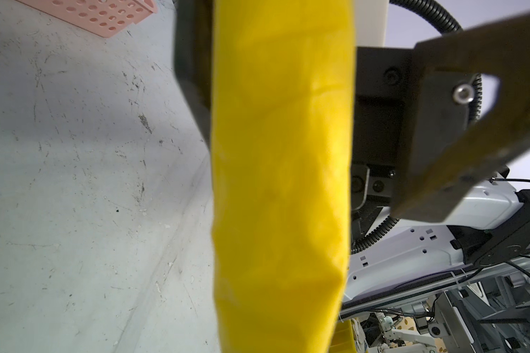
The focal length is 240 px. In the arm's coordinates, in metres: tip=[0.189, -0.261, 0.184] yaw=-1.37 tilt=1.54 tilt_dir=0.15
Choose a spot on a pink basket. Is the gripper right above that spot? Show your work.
Pink basket: at (100, 7)
Going straight down, the gripper lands: below the image
Gap right in the image ≈ -0.205 m
Gap up in the image ≈ 0.292 m
Image right, in the arm's axes = (cos(yaw), sin(yaw)) = (cos(-1.37), sin(-1.37)) = (0.199, -0.980)
Image up, in the arm's axes = (-sin(yaw), cos(yaw)) = (0.980, 0.199)
Move = gap right × image right + gap up × image up = -0.205 × (0.199, -0.980) + 0.292 × (0.980, 0.199) = (0.245, 0.259) m
Target = tip + move = (0.189, -0.261) + (0.245, 0.259) = (0.434, -0.002) m
Distance to move = √(0.245² + 0.259²) = 0.357 m
Lined up (within 0.02 m)? 0.357 ≥ 0.02, so no
